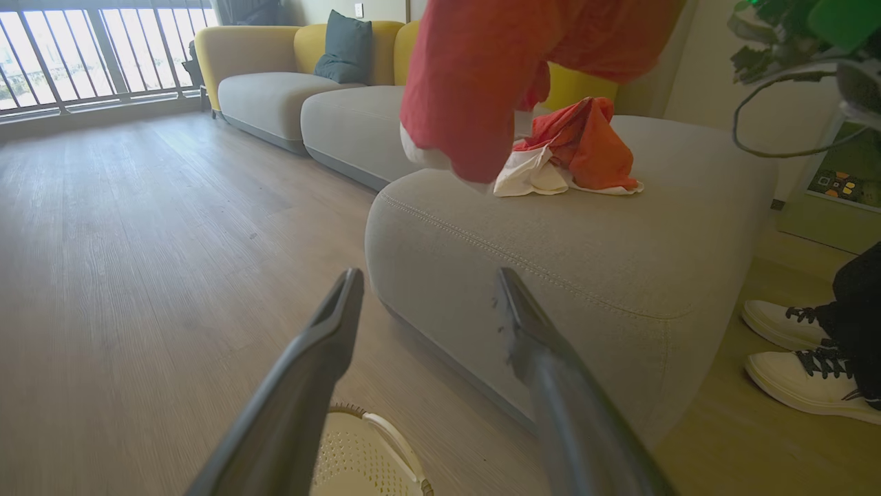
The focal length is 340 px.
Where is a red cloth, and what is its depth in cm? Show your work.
Location: (573, 129)
Edges: (557, 111), (586, 187)
Size in the image = √((586 − 557)² + (187 − 111)²) = 81 px
True size ≈ 12.5 cm
Distance from the camera = focal length × true size / size in the image = 340 × 12.5 / 81 = 52.5 cm
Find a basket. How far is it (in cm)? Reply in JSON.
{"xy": [368, 462], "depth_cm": 48.1}
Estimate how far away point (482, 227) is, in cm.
49.1
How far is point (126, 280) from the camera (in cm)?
93.7
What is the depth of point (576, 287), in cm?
39.2
